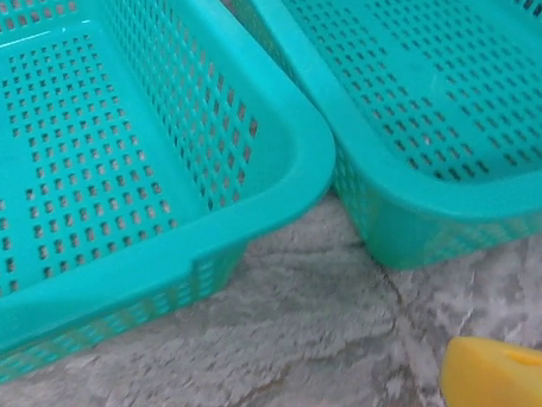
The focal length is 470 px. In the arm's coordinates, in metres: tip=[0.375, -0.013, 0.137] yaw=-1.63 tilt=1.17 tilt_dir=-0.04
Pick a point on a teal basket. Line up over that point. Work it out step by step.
Teal basket: pixel (428, 22)
Spot straight below the gripper: below the picture
Gap right in the picture: about 0.167 m
Gap up in the picture: about 0.299 m
Picture right, in the arm's axes = (cos(yaw), sin(yaw)) = (cos(-1.63), sin(-1.63)) = (-0.059, -0.998)
Picture up, in the arm's axes = (-sin(yaw), cos(yaw)) = (0.998, -0.059)
Move = gap right * picture right + gap up * picture up = 0.167 * (-0.059, -0.998) + 0.299 * (0.998, -0.059) = (0.289, -0.184) m
New position = tip + move = (0.375, -0.013) + (0.289, -0.184) = (0.664, -0.197) m
Distance to move = sqrt(0.289^2 + (-0.184)^2) = 0.343 m
Lined up already (within 0.02 m)? 0.343 >= 0.02, so no
